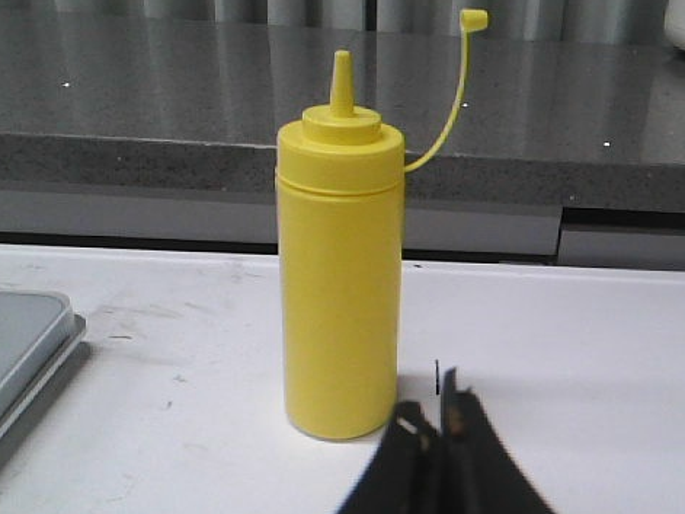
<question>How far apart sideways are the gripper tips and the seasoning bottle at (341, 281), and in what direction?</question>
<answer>My estimate is 4.5 cm to the left.</answer>
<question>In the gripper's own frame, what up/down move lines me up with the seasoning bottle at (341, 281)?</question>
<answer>The gripper should go 6.3 cm down.</answer>
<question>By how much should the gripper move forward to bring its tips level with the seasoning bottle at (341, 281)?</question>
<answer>It's 22.4 cm.</answer>
